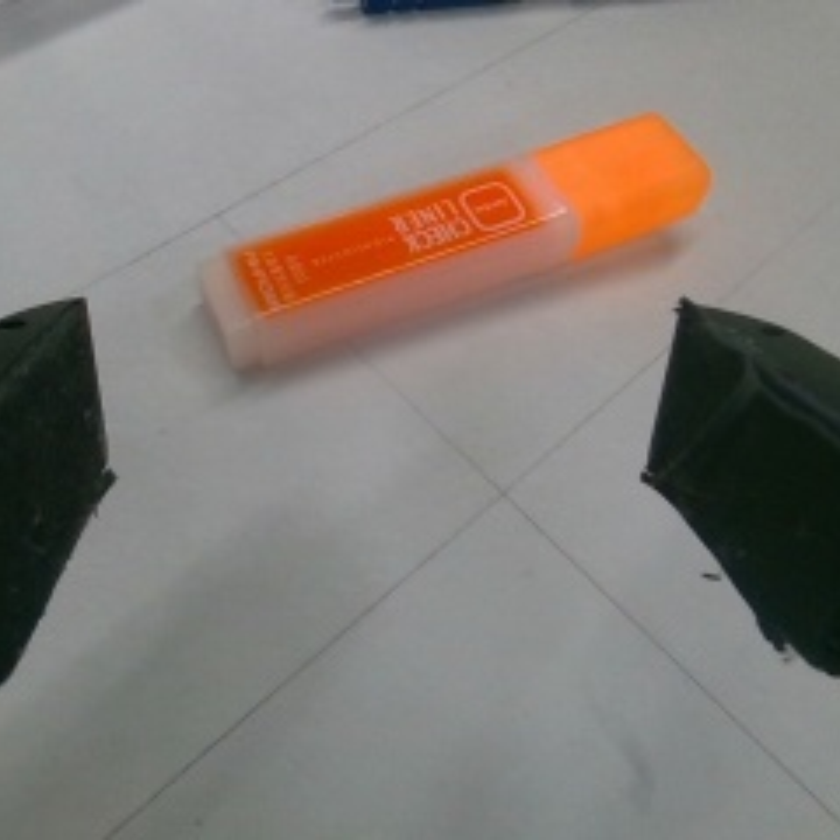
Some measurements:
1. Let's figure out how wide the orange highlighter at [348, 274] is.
For the orange highlighter at [348, 274], the width is 2.5 cm.
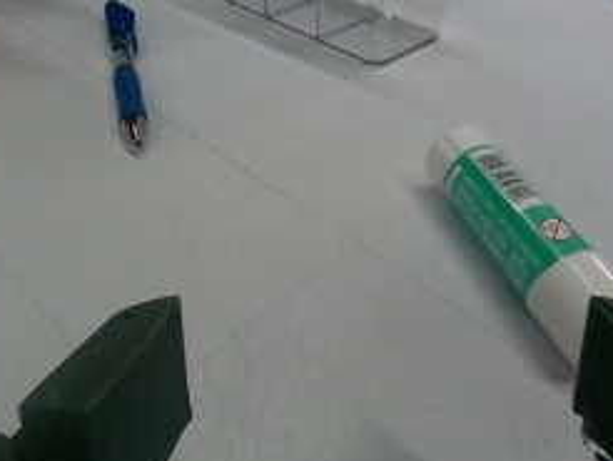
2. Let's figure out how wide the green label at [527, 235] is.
For the green label at [527, 235], the width is 2.2 cm.
